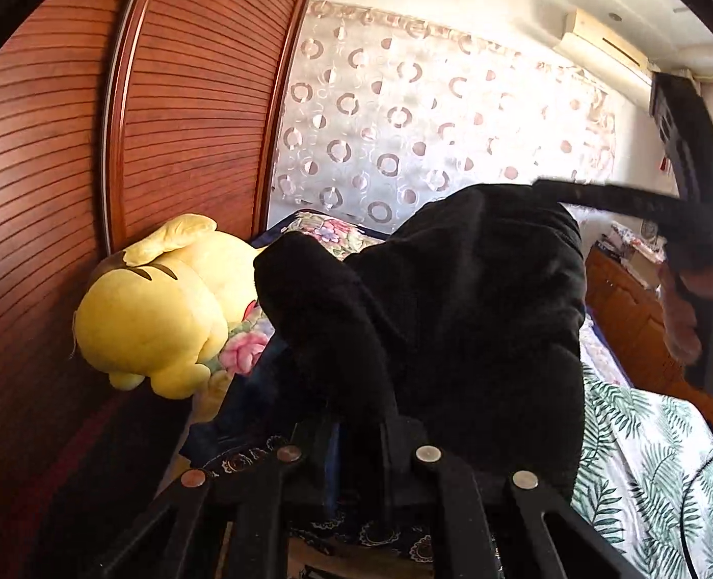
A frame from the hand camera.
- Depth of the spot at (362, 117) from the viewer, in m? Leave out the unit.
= 1.697
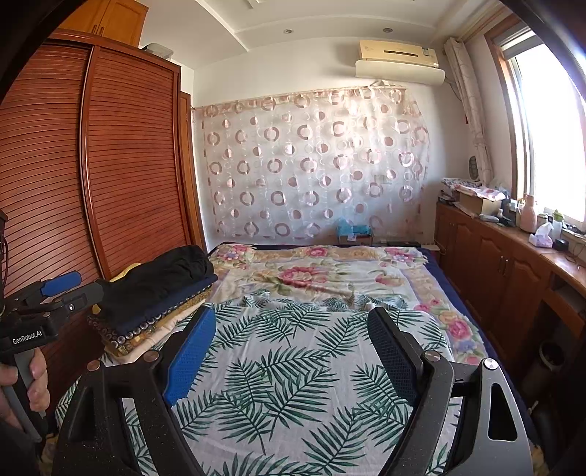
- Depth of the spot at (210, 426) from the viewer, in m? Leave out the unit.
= 0.208
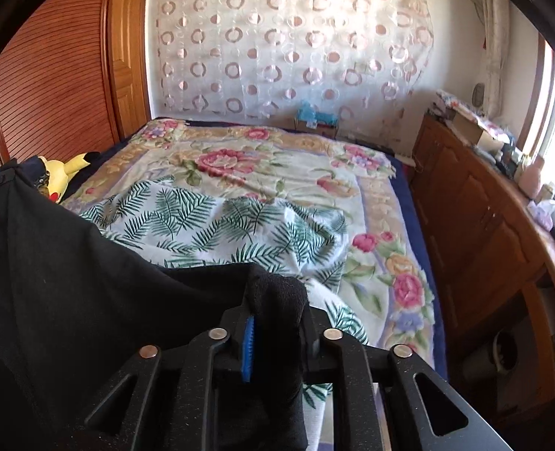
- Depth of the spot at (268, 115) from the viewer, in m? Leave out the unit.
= 1.712
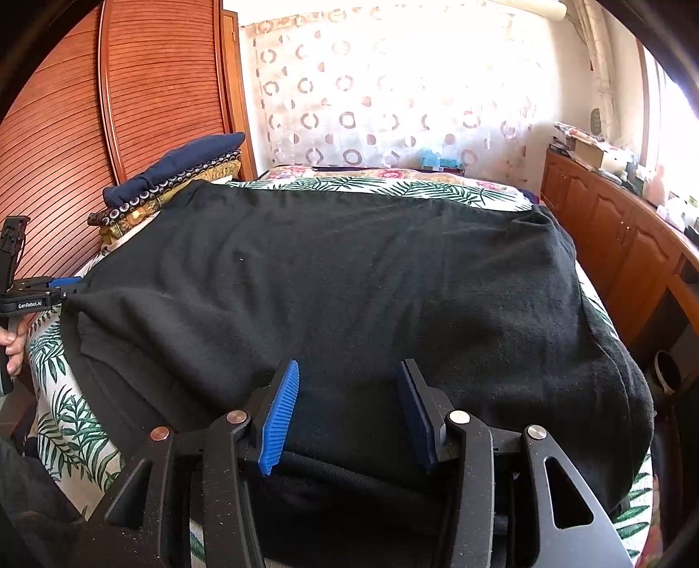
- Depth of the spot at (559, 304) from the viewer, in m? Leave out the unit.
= 0.133
